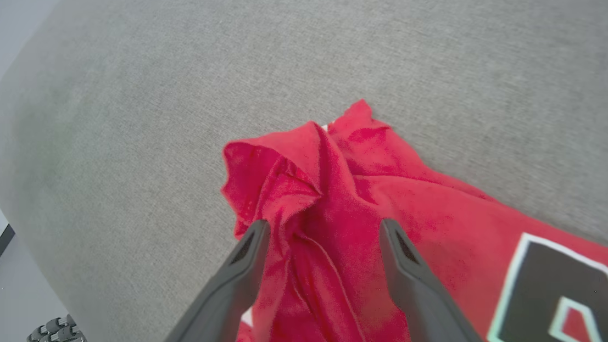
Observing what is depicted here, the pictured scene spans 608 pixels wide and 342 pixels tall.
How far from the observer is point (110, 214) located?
0.230 metres

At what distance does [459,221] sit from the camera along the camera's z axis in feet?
0.425

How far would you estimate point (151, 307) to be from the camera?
0.197 metres

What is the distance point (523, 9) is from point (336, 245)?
0.201m

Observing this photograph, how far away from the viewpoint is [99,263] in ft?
0.745

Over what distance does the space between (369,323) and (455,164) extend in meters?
0.098

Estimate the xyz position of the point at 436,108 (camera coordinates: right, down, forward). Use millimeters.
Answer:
(82, -38, 163)

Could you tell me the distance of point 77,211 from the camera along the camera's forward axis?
251mm

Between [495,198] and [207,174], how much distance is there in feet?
0.597

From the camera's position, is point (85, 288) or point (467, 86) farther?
point (85, 288)

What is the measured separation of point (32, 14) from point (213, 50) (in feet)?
1.515

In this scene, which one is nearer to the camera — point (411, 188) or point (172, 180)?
point (411, 188)

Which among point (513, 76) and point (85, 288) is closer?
point (513, 76)

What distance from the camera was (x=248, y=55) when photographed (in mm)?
224

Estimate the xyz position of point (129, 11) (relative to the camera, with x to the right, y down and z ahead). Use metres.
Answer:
(-0.194, -0.178, 0.310)

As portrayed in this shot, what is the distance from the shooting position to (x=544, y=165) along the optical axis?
5.40 inches

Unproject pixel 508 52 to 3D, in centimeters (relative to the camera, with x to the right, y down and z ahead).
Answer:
(12.9, -7.5, 16.4)

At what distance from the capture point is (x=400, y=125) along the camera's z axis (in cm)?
16.6

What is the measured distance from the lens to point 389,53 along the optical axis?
0.186 metres

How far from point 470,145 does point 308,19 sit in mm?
157

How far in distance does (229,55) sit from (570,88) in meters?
0.237
